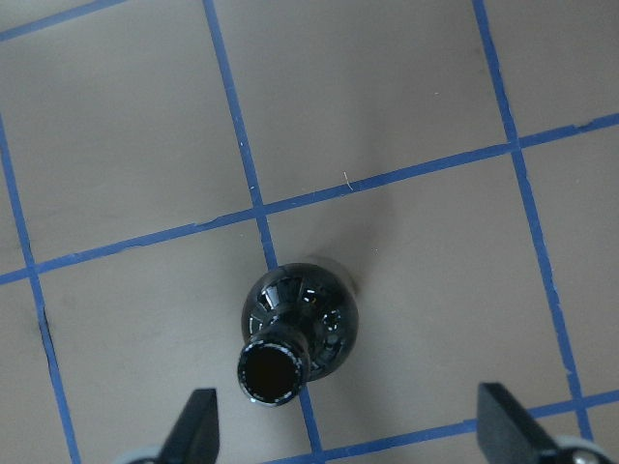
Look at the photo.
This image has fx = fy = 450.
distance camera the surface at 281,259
Approximately 42.4 centimetres
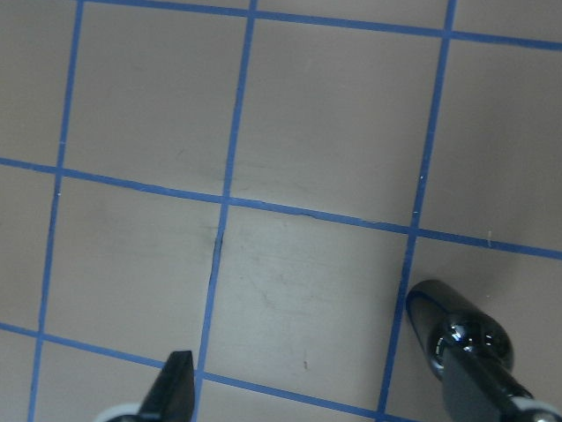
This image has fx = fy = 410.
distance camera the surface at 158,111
Approximately 54.3 centimetres
